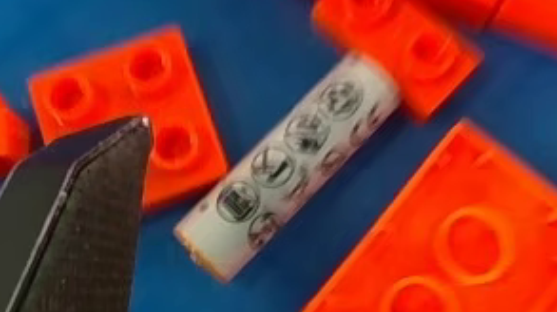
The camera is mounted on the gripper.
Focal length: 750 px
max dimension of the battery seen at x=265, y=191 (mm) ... 47
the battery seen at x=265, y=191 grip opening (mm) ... 13
